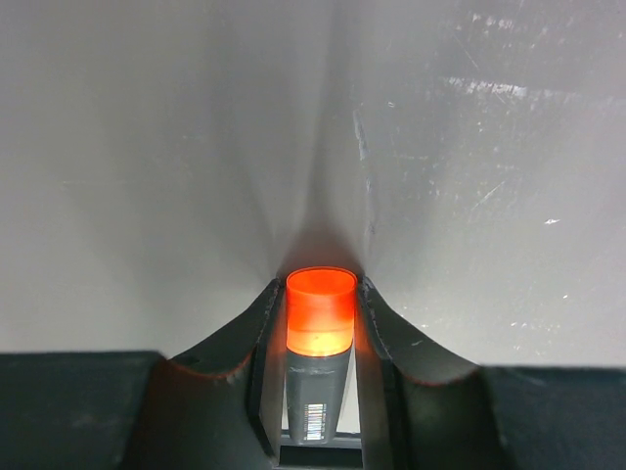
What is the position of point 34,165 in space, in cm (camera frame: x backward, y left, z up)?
(-12.1, 9.1, 2.2)

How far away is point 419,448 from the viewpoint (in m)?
0.052

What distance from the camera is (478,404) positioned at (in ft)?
0.105

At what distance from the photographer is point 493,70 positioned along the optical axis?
105mm

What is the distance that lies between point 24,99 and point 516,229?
162mm

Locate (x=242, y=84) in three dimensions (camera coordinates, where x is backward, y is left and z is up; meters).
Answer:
(-0.107, 0.021, 0.043)

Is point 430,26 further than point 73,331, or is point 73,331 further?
point 73,331

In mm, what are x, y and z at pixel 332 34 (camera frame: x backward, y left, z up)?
(-100, -4, 53)

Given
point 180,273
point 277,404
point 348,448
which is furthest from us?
point 348,448

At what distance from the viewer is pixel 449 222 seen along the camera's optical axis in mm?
133

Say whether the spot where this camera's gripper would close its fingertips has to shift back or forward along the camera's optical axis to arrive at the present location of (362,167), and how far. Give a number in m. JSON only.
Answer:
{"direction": "back", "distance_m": 0.028}

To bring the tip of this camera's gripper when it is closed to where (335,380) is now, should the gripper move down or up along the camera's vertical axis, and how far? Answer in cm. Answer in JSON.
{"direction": "down", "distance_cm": 3.5}

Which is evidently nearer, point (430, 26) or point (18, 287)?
point (430, 26)

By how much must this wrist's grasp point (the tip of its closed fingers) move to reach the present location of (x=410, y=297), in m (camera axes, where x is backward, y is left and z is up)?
(-0.004, -0.036, -0.005)

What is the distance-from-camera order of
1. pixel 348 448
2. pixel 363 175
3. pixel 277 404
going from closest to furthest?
pixel 277 404
pixel 363 175
pixel 348 448

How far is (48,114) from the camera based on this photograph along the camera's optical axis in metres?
0.112

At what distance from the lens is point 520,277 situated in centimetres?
14.7

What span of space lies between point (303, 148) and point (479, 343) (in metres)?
0.118

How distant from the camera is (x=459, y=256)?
141mm

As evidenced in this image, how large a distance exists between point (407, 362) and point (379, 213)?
7.0 cm

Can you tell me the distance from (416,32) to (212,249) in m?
0.095

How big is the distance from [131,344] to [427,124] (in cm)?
15.2

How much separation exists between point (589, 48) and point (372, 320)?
0.307 ft

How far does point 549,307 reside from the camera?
0.513 feet

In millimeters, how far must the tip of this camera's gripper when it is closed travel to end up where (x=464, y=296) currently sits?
58

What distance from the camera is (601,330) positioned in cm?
16.4
